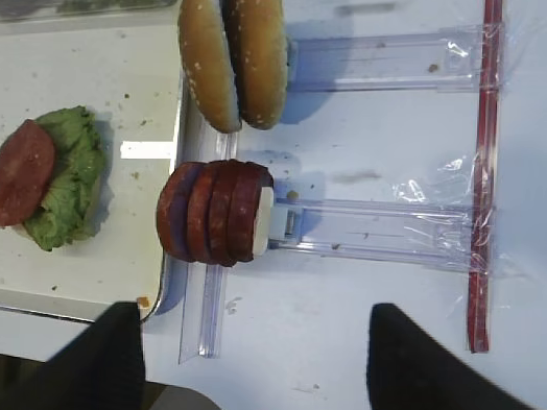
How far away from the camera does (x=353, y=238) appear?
0.325m

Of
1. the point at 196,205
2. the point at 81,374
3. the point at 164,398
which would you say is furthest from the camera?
the point at 164,398

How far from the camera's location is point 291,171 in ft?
1.120

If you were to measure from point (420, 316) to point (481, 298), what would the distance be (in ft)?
0.118

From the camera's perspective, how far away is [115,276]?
371 millimetres

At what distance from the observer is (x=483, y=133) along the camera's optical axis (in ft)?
1.012

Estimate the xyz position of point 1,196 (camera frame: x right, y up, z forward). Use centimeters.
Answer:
(-19.9, 0.6, 37.0)

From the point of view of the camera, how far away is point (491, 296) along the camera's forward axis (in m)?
0.300

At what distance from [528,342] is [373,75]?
182mm

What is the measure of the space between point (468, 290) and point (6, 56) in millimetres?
394

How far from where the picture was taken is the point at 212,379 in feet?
1.133

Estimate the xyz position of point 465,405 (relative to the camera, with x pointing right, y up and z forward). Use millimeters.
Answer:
(28, -30, 78)

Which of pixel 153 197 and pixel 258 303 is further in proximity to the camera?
pixel 153 197

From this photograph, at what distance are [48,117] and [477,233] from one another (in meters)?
0.309

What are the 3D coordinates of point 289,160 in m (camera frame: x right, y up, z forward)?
(0.011, 0.030, 0.342)

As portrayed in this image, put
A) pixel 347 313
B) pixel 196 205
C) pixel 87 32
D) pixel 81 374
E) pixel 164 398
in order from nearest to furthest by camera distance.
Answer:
pixel 81 374 → pixel 196 205 → pixel 347 313 → pixel 164 398 → pixel 87 32

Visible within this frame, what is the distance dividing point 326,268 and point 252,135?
0.104 meters

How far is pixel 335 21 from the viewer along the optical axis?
1.119 ft

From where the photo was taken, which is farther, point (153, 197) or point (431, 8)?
point (153, 197)

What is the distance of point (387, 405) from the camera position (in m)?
0.106

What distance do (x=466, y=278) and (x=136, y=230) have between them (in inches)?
8.81

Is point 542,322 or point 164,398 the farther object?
point 164,398

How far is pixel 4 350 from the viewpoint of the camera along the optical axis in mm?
398
